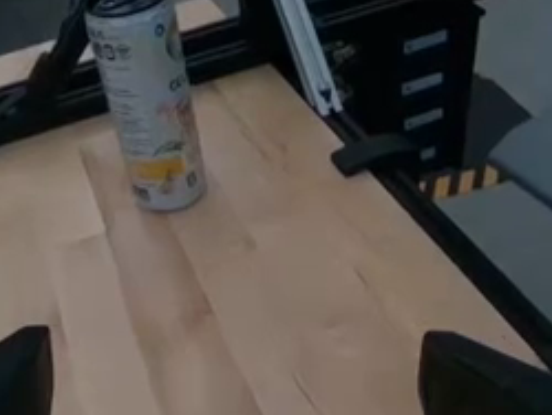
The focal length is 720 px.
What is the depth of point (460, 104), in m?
0.758
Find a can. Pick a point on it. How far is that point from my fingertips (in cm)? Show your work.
Where the fingertips would meet: at (256, 370), depth ≈ 11.0 cm
Can: at (133, 32), depth ≈ 43.5 cm
Ahead = object depth - fingertip depth = 43.5 - 11.0 = 32.5 cm
Right of the fingertips ≈ -4.5 cm
Down from the fingertips ≈ -14.9 cm
Total distance = sqrt(ahead^2 + right^2 + down^2) = sqrt(32.5^2 + (-4.5)^2 + (-14.9)^2) = 36.0 cm
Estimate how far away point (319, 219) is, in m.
0.500
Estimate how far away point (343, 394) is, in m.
0.390
